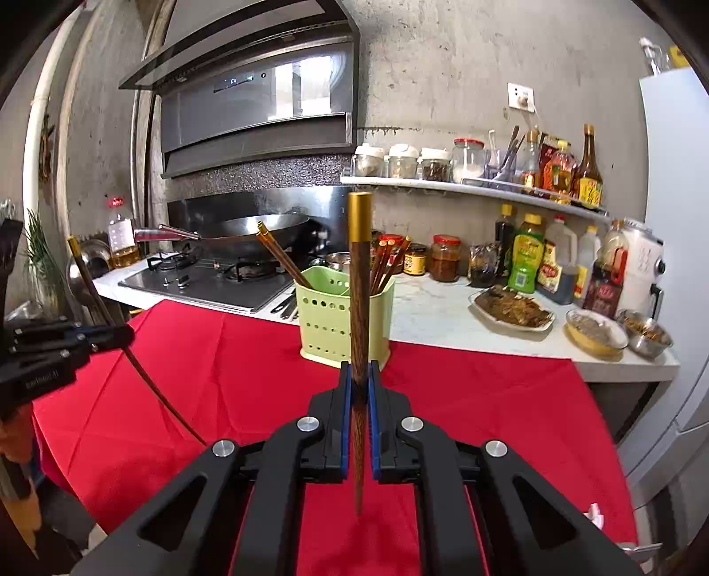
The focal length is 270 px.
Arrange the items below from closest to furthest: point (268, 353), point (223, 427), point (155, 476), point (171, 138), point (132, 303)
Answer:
1. point (155, 476)
2. point (223, 427)
3. point (268, 353)
4. point (132, 303)
5. point (171, 138)

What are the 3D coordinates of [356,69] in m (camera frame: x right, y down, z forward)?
(-0.003, -0.705, 0.600)

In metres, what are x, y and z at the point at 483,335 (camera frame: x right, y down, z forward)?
(0.260, 0.067, 0.524)

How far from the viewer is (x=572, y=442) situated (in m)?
0.252

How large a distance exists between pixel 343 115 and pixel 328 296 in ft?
2.083

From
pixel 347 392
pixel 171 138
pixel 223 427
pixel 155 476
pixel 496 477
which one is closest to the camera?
pixel 496 477

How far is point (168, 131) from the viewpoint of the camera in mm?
805

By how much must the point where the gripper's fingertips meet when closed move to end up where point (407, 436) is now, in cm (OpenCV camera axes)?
(1.4, 0.3, -5.6)

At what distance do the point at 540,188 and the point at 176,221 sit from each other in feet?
4.807

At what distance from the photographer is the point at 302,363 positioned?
43.4 cm

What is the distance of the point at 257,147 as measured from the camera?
79.9 centimetres

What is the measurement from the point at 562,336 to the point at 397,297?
0.432 metres

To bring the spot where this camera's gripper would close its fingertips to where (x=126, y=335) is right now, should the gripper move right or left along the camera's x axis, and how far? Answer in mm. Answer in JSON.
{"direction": "left", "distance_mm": 180}

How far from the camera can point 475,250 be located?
2.458 feet

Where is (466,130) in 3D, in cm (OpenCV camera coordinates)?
(32.7, -51.7, 65.5)

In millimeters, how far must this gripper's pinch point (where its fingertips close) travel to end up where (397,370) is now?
308

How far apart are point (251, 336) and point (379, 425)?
0.469 meters

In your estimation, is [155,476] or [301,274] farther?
[301,274]

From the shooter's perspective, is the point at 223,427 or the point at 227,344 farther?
the point at 227,344

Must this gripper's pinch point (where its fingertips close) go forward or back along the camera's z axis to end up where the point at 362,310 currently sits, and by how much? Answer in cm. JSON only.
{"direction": "back", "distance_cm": 3.6}

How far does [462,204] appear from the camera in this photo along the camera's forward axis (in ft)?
2.479

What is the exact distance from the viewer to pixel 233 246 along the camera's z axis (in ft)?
2.050

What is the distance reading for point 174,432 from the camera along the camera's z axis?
10.80 inches

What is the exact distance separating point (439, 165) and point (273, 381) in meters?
0.649

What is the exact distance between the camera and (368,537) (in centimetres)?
18.7

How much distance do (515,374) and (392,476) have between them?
0.428 meters
